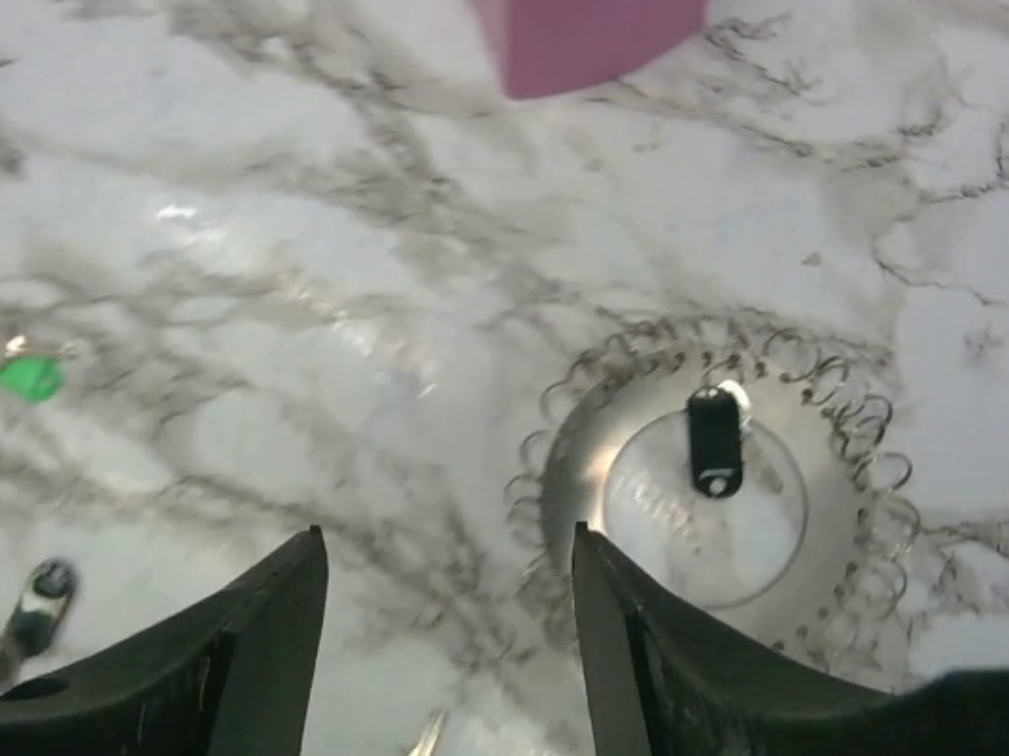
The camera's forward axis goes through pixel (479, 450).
1. With axes x right, y forward, z up, give the vector in cm that goes from the camera to the black tag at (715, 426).
(10.1, 31.8, 1.0)
